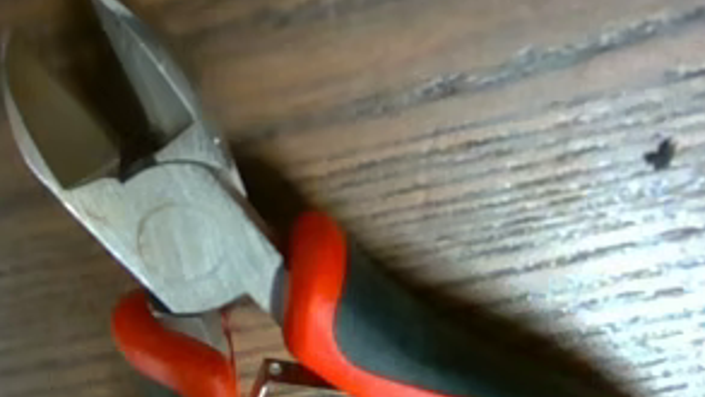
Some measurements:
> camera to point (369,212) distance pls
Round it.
8 cm from the camera.
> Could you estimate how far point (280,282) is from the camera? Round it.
Looks like 8 cm.
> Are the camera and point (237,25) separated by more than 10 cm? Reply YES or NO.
NO.
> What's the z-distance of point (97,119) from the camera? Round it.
7 cm from the camera.
